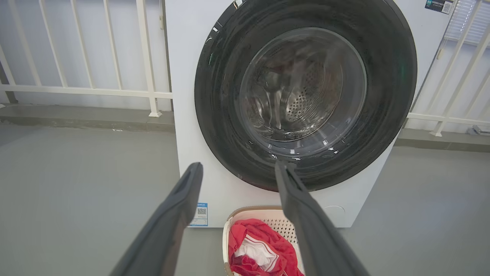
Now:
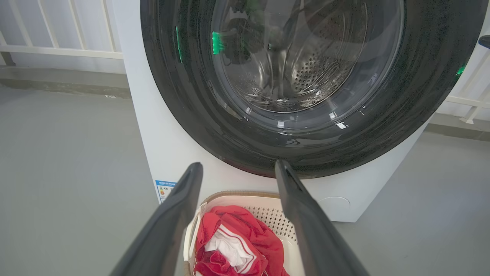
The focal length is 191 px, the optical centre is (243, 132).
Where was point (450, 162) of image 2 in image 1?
[423, 171]
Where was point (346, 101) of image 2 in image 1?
[332, 132]
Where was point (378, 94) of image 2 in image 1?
[355, 125]
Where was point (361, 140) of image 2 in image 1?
[347, 158]
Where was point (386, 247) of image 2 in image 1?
[377, 245]
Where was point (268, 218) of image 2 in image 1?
[279, 228]
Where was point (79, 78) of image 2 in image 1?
[86, 113]
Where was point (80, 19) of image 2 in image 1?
[92, 62]
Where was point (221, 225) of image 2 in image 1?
[247, 234]
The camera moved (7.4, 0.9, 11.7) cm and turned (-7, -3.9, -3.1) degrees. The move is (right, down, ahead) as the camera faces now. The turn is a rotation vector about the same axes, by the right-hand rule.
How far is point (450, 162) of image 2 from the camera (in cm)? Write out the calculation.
Match in image 1: (423, 171)
Lens distortion: too large to triangulate
Depth ~ 87.8 cm
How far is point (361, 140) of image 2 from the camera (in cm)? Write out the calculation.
Match in image 1: (347, 158)
Lens distortion: small
Without the rotation = (347, 158) rotated by (7, 3.9, 3.1) degrees = (362, 141)
Disparity in x = 362 - 361 = 1 px, too small to triangulate
Depth ~ 33.9 cm
